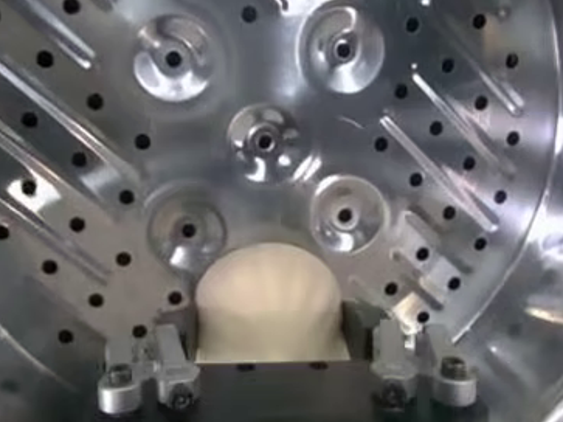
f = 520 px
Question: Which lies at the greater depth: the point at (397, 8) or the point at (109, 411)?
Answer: the point at (397, 8)

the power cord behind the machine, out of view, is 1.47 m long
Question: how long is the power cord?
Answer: 1.47 m

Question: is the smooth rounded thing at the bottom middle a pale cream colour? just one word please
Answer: yes

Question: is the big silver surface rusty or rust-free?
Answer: rust-free

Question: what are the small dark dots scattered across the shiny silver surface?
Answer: round holes

